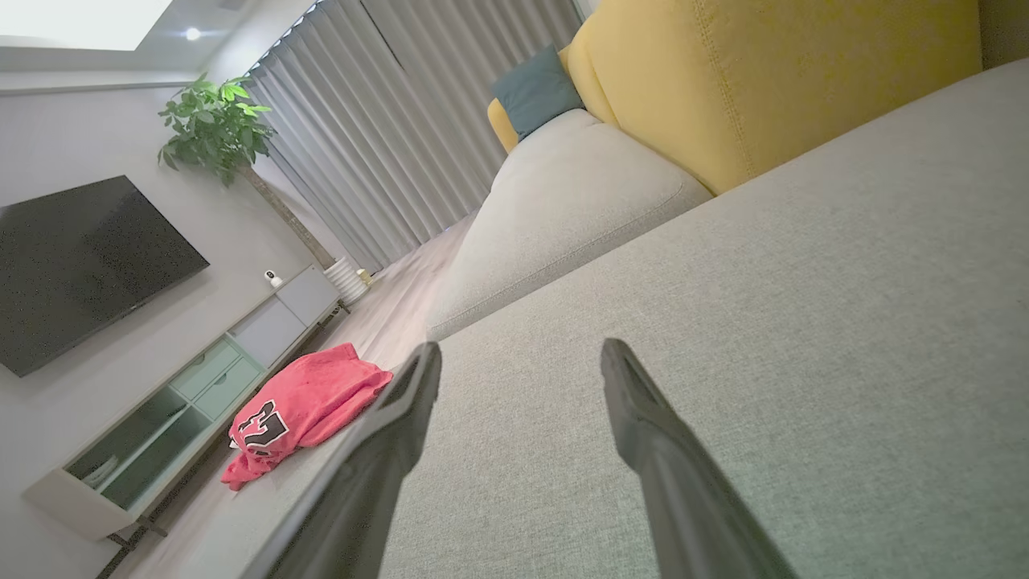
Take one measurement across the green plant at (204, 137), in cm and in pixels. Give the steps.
Physical size ≈ 73.1 cm
Endpoints: (169, 165), (248, 103)
Size in the image = √((248 − 169)² + (165 − 103)²) = 100 px
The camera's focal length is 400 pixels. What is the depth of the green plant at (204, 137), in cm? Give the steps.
Distance from the camera = focal length × physical size / size in the image = 400 × 73.1 / 100 = 292.4 cm
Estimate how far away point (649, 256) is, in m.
0.376
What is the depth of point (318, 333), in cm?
330.7
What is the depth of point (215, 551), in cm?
42.7
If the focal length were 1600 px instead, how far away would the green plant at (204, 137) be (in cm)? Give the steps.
Distance from the camera = focal length × physical size / size in the image = 1600 × 73.1 / 100 = 1169.6 cm
